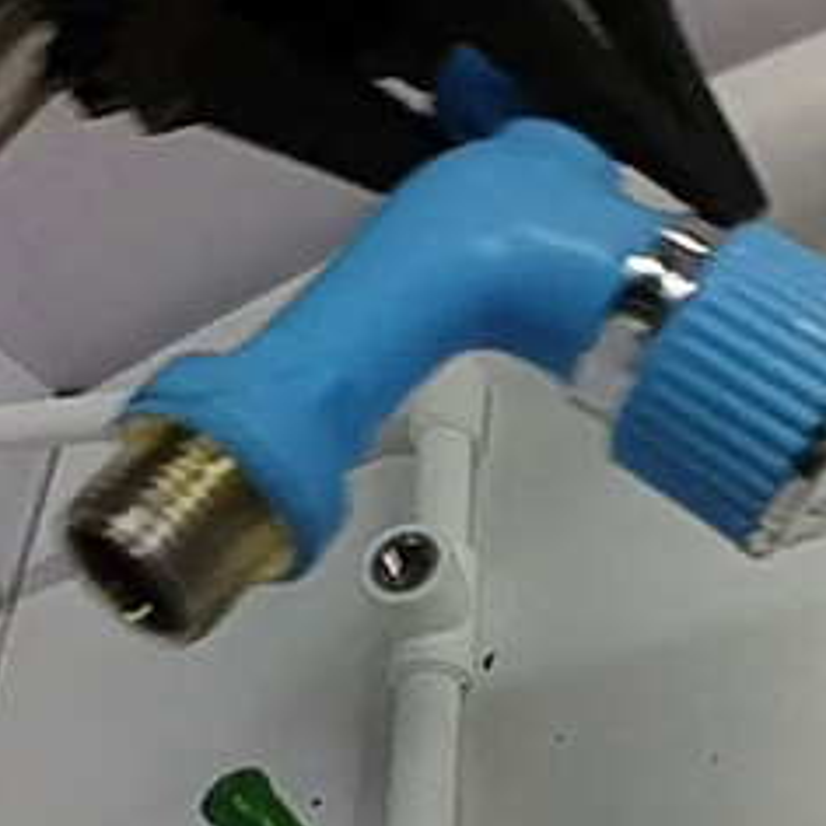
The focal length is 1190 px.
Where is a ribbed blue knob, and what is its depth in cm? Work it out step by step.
Location: (747, 372)
Edges: (674, 498), (816, 256)
Size in the image = √((816 - 674)² + (498 - 256)²) = 281 px
True size ≈ 3.5 cm
Distance = focal length × true size / size in the image = 1190 × 3.5 / 281 = 14.8 cm
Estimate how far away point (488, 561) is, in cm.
51.6
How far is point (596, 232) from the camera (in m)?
0.140
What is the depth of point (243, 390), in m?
0.122
